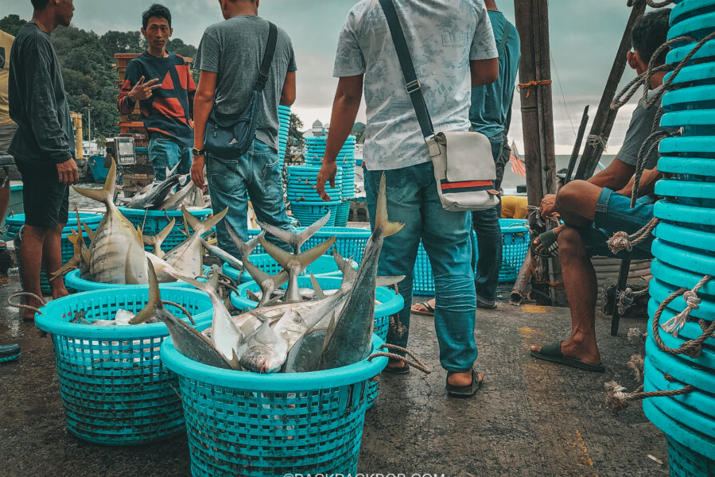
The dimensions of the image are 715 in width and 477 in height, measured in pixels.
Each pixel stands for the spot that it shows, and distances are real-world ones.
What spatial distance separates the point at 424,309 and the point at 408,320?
1.20 metres

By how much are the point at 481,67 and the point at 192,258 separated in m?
1.99

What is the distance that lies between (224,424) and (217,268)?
3.72 feet

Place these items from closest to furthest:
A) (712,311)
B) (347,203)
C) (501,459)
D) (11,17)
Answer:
(712,311) < (501,459) < (347,203) < (11,17)

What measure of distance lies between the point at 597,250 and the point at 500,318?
1.08 meters

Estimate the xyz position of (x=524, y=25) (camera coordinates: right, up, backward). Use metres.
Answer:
(1.39, 1.78, -4.34)

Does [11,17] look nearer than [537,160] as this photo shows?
No

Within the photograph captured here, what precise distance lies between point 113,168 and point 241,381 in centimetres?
255

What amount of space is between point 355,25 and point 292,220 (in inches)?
120

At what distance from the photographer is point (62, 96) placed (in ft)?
11.8

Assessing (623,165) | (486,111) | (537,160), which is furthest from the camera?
(537,160)

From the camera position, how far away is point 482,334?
3.54 metres

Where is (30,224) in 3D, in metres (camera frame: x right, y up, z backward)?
(-2.14, 0.09, -3.48)

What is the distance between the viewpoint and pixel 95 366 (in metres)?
2.03

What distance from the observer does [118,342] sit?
201cm

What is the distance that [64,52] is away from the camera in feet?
179

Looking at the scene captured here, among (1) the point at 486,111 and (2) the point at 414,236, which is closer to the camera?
(2) the point at 414,236

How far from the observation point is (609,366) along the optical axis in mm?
2986

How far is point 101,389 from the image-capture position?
2050mm

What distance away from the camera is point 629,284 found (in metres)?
4.33

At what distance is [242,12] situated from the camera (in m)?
3.65

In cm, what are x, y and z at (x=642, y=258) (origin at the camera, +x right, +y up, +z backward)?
(171, -12, -314)

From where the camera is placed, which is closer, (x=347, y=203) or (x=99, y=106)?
(x=347, y=203)
